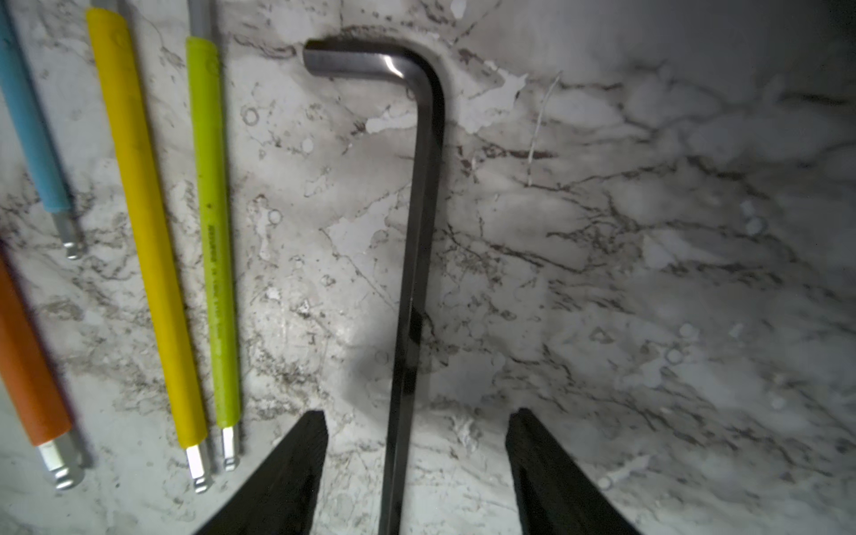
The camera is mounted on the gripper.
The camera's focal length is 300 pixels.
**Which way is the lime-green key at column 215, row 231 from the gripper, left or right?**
left

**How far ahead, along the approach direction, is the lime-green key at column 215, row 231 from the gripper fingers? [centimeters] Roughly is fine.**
3cm

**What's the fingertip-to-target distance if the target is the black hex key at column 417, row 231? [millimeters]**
60mm

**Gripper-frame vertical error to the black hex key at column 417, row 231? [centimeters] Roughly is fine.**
5cm up

